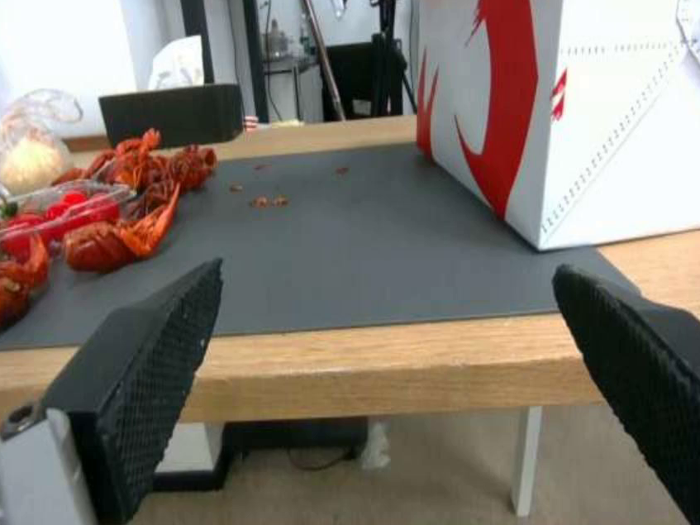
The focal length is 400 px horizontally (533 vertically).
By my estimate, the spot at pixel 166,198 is 39.9 cm from the camera.
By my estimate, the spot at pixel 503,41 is 28.2 cm from the camera.
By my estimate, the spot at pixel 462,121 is 36.5 cm from the camera.
